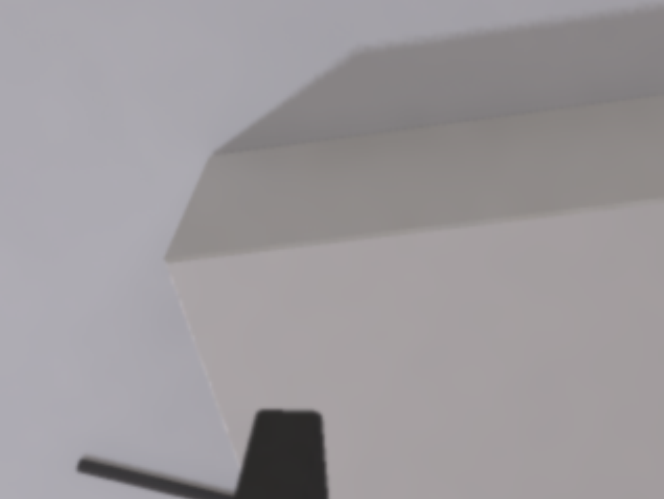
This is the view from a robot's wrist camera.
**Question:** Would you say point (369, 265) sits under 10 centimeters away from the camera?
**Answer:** no

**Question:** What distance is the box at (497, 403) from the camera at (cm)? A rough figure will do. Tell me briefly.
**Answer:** The box at (497, 403) has a depth from the camera of 24 centimeters.

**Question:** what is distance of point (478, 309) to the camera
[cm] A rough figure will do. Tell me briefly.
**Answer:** The estimated depth of point (478, 309) from the camera is 22 centimeters.

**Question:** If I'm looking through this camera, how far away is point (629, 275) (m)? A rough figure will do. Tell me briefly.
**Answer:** Point (629, 275) appears at a camera distance of 0.21 meters.

